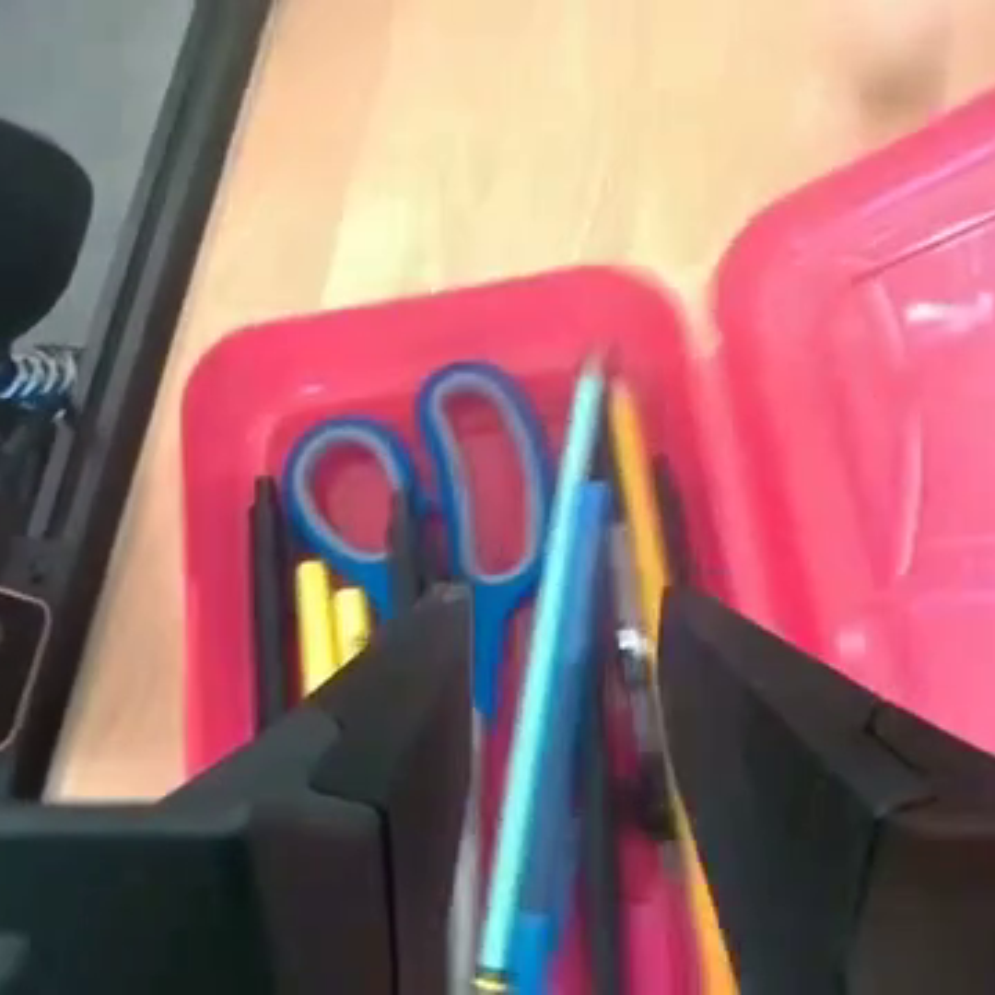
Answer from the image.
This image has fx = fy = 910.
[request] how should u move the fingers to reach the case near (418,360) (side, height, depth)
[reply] 0.027 m to the left, 0.000 m up, 0.167 m forward.
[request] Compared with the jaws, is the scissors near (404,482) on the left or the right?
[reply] Left.
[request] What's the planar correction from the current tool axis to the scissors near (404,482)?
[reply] 0.030 m to the left, 0.028 m down.
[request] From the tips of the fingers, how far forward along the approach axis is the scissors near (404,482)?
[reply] ~0.141 m.
